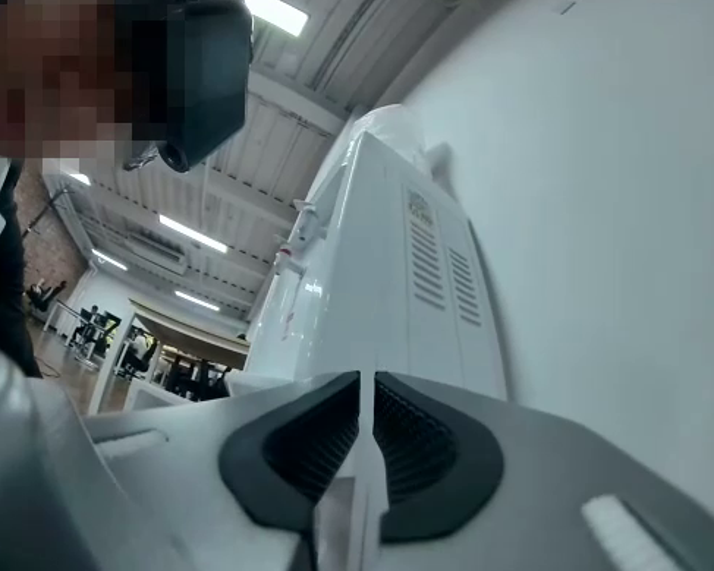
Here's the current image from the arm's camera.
The camera is separated from the tall white appliance @ (403, 280) by 0.210 meters.
The real-world distance between the tall white appliance @ (403, 280) and pixel (392, 321) is approximately 0.049 meters.
Pixel (318, 387) is at a depth of 0.094 meters.
Seen from the camera, pixel (305, 113) lies at a depth of 1.648 meters.
Pixel (313, 365) appears at a camera distance of 0.133 meters.
Measured from the camera, pixel (371, 198) is 0.238 meters away.
Along the camera's viewing axis, pixel (383, 431) is 0.101 meters out.
The distance separating pixel (225, 204) and pixel (318, 387) is roughly 3.677 meters.
